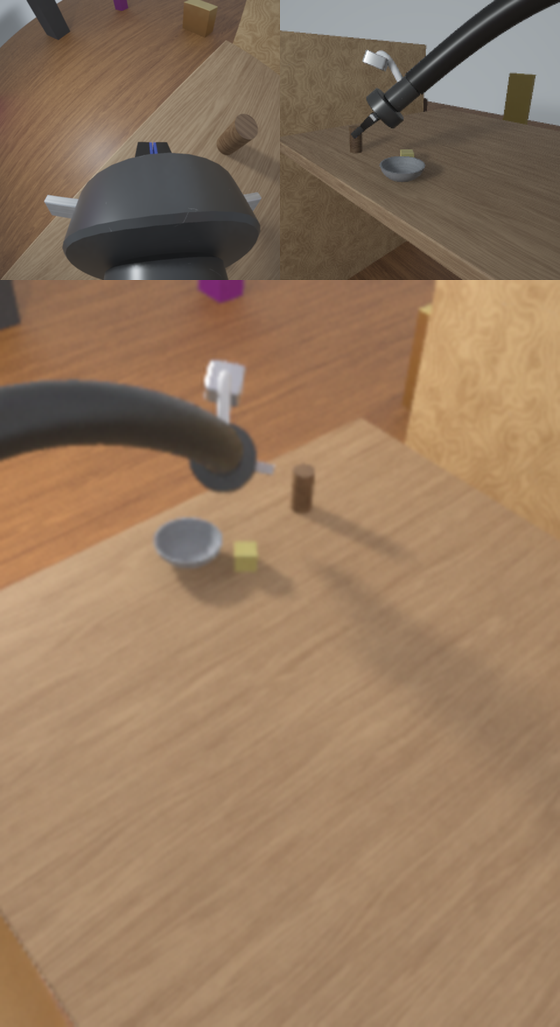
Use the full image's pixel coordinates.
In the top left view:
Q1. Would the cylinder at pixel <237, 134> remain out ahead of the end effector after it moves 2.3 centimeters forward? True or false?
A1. False.

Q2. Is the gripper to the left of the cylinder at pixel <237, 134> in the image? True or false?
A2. True.

